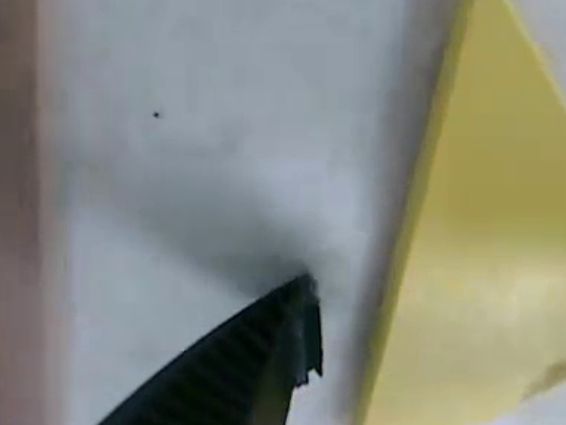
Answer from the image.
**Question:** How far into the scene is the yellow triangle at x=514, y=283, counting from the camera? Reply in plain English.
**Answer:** It's roughly 4.7 inches from the lens.

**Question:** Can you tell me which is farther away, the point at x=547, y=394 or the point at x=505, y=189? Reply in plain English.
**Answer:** Looks like the point at x=547, y=394.

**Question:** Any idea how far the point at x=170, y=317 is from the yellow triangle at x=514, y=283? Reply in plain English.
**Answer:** 2.6 inches or so.

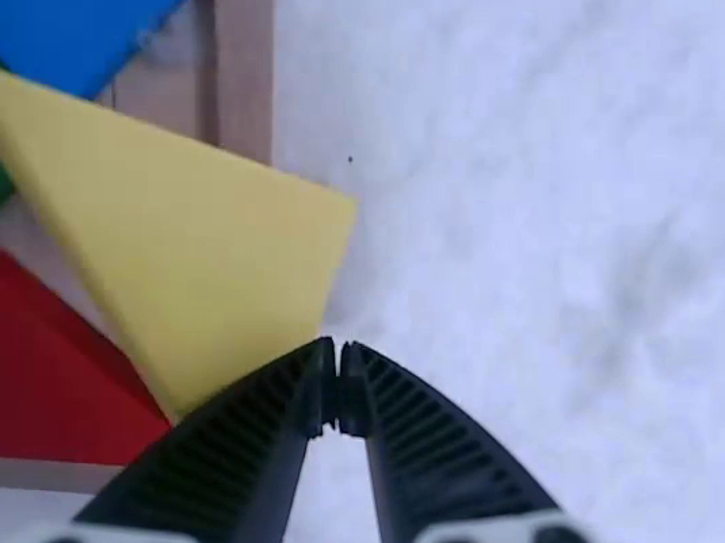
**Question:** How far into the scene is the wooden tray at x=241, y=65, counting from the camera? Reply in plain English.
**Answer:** It's roughly 4.5 inches from the lens.

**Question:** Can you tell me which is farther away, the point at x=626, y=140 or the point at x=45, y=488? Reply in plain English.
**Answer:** Looks like the point at x=45, y=488.

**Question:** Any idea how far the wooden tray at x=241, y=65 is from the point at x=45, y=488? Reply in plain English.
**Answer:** 4.4 inches or so.

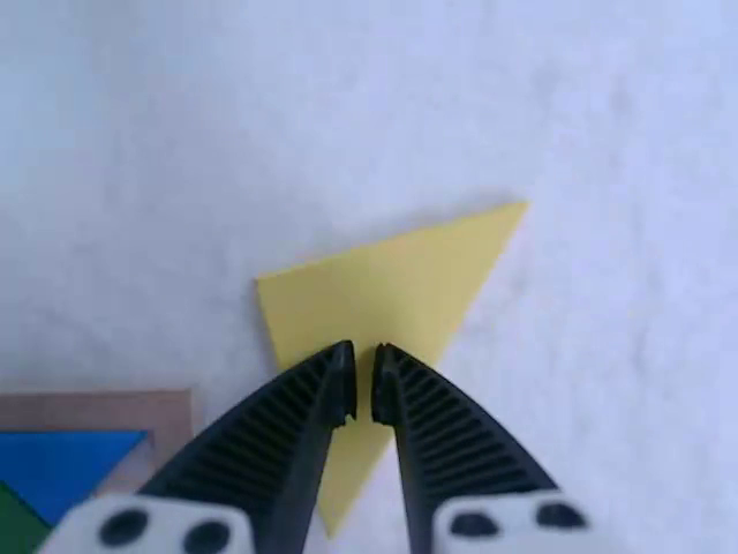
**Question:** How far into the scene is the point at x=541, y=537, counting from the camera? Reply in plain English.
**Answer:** It's roughly 2.9 inches from the lens.

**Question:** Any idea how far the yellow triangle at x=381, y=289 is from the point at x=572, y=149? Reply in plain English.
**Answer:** 2.6 inches or so.

